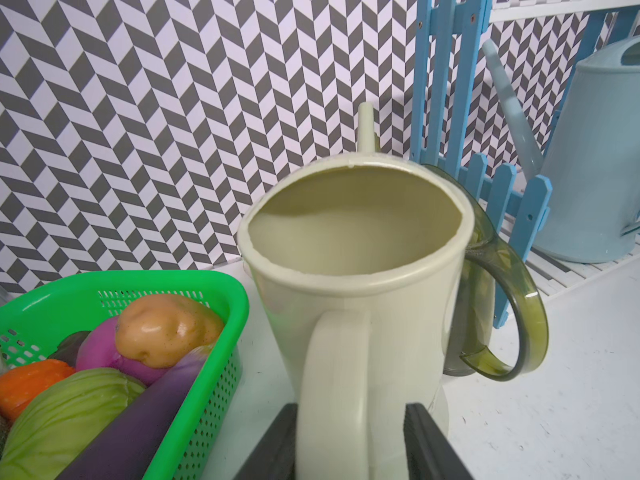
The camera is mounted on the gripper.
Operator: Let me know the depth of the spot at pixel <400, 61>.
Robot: about 18 in
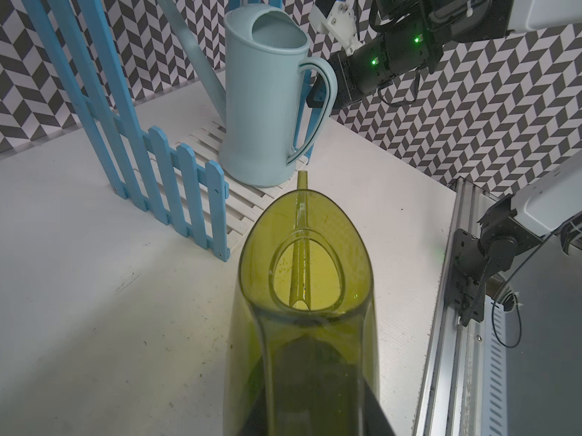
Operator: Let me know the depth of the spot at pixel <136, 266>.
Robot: about 13 in
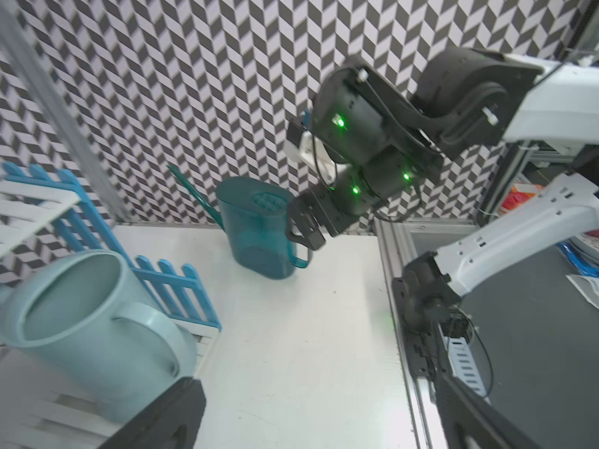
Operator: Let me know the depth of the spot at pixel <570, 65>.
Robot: about 9 in
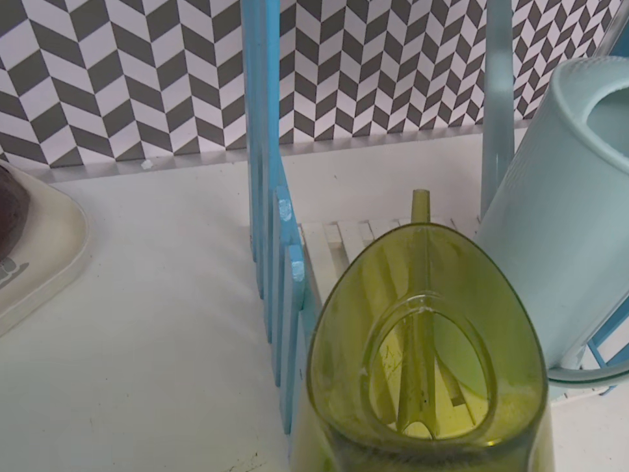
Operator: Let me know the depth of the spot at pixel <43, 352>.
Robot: about 13 in
